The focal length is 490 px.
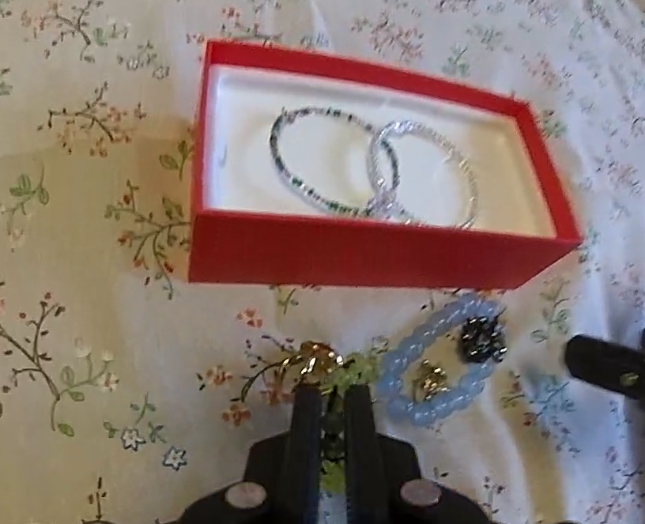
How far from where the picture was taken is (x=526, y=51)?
0.367m

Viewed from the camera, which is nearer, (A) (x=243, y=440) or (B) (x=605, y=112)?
(A) (x=243, y=440)

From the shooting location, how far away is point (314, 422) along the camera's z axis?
4.04 inches

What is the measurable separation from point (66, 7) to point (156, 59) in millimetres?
84

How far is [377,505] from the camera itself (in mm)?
72

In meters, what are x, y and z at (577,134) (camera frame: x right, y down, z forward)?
(0.204, -0.104, 0.344)

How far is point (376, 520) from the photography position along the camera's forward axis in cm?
6.9

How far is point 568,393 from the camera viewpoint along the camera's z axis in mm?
237

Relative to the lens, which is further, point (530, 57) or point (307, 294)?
point (530, 57)

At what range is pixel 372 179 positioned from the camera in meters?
0.213

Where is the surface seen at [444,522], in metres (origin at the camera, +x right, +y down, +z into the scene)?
(0.019, 0.041, 0.067)

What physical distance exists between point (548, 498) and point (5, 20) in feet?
1.403

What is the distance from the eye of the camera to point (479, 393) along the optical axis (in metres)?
0.227

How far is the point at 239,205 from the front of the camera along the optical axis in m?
0.186

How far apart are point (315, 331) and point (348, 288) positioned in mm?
27

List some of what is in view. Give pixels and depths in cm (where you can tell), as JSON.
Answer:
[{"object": "green bead strand", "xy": [338, 459]}, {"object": "red box", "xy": [372, 261], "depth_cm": 20.6}, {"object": "pale blue bead bracelet", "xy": [407, 358]}]

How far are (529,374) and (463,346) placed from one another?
0.147 feet

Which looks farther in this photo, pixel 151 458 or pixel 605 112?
pixel 605 112
